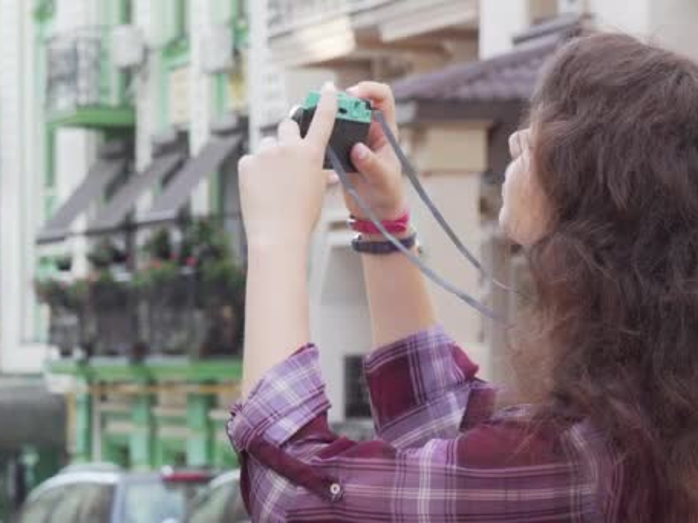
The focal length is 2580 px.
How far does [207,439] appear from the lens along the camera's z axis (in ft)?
95.2

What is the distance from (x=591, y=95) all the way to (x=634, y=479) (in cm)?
47

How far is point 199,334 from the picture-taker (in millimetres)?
27749

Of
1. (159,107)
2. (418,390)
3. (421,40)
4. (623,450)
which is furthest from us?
(159,107)

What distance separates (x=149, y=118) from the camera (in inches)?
1245

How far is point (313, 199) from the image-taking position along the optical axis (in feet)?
10.0

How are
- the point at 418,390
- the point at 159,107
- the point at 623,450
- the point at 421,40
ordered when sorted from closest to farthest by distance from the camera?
the point at 623,450 → the point at 418,390 → the point at 421,40 → the point at 159,107

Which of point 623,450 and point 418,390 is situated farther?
point 418,390

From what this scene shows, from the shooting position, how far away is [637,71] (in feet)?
9.99

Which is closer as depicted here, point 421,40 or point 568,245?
point 568,245

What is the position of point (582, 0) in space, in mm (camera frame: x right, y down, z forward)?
(1574, -1760, 17409)

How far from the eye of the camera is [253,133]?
27087 mm

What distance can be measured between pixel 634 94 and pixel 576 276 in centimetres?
24

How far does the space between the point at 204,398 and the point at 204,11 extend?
14.5ft

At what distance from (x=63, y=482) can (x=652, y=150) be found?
13003mm

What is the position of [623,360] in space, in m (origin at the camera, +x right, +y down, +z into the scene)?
(0.31, 0.11, 2.91)

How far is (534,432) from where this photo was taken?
287 centimetres

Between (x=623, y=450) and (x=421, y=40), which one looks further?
(x=421, y=40)

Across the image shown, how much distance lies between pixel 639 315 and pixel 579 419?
0.14m

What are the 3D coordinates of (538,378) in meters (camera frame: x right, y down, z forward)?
(0.22, 0.13, 2.96)

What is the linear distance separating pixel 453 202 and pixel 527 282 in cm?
1413

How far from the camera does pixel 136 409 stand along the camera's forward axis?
31225mm

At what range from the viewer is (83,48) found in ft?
106
